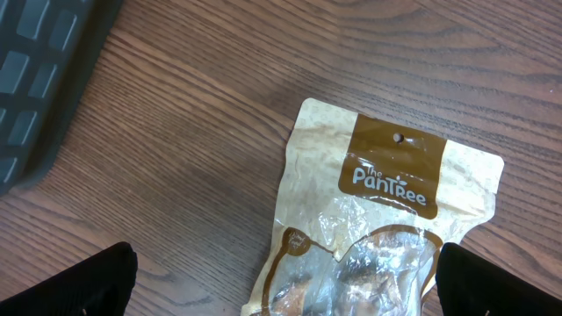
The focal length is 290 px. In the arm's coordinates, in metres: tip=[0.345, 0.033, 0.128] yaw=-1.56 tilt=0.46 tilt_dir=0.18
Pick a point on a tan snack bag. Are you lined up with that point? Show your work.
Tan snack bag: pixel (389, 189)
Spot straight below the gripper: (293, 203)
Error right in the image ≈ 0.067 m
Error up in the image ≈ 0.012 m
Image right, in the arm's axes = (cos(yaw), sin(yaw)) = (cos(-1.56), sin(-1.56)) = (0.011, -1.000)
Image up, in the arm's axes = (-sin(yaw), cos(yaw)) = (1.000, 0.011)
Move = error right × image right + error up × image up = 0.067 × (0.011, -1.000) + 0.012 × (1.000, 0.011) = (0.013, -0.067) m
Target = tip + move = (0.345, 0.033) + (0.013, -0.067) = (0.358, -0.034) m
Distance to move = √(0.013² + (-0.067)²) = 0.068 m
Lined up (within 0.02 m)? 0.068 ≥ 0.02, so no
